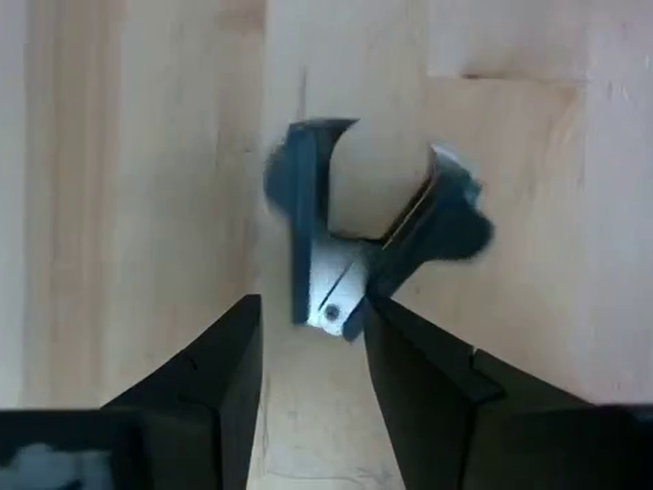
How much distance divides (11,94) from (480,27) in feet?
0.464

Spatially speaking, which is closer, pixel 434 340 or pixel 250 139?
pixel 434 340

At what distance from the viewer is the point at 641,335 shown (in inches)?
5.09

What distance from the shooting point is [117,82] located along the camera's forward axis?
128mm

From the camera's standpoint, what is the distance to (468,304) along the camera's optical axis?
0.129 m

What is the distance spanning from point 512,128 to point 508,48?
2.3cm

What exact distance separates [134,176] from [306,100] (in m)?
0.056

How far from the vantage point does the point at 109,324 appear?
12.7cm

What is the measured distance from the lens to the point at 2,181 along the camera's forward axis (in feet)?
0.415

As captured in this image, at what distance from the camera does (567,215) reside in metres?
0.129

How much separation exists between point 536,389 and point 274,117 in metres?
0.096

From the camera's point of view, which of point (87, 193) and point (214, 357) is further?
point (87, 193)

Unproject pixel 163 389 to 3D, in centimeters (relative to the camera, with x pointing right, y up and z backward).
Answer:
(-2.3, -2.0, -6.0)

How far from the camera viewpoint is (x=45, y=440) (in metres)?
0.032

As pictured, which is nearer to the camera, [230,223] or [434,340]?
[434,340]

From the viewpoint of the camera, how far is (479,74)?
12.9 cm

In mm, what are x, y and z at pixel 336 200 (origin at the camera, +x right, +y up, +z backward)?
(3, 13, -128)

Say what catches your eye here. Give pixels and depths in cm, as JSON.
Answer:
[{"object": "dark blue-grey staple remover", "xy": [310, 204], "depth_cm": 12.7}]
